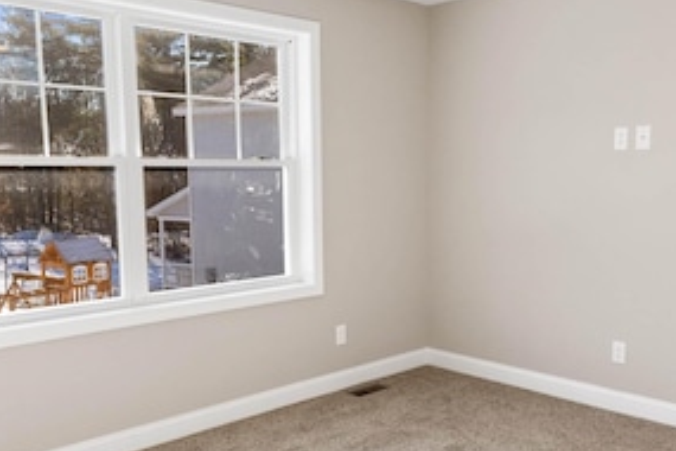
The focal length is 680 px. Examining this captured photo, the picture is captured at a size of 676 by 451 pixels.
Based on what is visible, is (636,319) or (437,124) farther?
(437,124)

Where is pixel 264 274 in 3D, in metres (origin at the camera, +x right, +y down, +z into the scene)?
(-0.44, 0.30, 4.19)

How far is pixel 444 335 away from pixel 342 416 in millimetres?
1262

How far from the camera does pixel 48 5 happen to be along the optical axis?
128 inches

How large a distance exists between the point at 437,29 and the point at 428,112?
56 centimetres

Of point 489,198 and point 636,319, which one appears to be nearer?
point 636,319

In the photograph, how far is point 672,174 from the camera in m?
3.59

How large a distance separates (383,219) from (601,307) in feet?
4.96

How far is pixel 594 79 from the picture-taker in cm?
390

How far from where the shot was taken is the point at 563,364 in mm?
4129

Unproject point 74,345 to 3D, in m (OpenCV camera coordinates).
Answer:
(-1.22, 0.57, 3.26)

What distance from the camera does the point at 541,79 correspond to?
4146 mm

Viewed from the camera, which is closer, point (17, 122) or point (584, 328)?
point (17, 122)

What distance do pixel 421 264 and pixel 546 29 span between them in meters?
1.77

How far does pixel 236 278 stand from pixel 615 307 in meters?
2.22

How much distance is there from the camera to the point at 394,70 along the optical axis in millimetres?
4603

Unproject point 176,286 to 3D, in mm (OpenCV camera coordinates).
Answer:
(-862, 336, 3766)

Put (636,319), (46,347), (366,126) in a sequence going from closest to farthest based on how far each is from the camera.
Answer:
(46,347), (636,319), (366,126)

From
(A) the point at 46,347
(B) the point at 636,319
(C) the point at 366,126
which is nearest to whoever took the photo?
(A) the point at 46,347

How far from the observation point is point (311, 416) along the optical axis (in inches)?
153

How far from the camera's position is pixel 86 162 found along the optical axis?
3.35 m

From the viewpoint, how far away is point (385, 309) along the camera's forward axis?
4653mm

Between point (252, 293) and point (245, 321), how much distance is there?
0.17 metres
